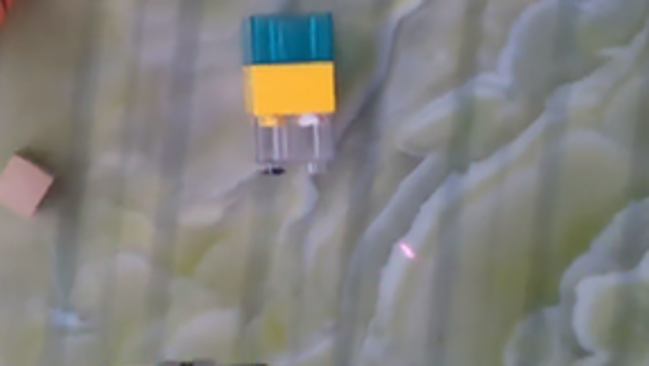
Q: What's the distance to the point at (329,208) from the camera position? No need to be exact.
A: approximately 432 millimetres
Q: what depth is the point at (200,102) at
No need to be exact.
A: approximately 416 millimetres
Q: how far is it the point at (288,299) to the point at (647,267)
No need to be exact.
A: approximately 155 millimetres
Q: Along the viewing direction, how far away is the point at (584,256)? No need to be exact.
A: approximately 456 millimetres
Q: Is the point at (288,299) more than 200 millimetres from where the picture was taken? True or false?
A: true
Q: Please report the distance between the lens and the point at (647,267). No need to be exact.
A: approximately 461 millimetres
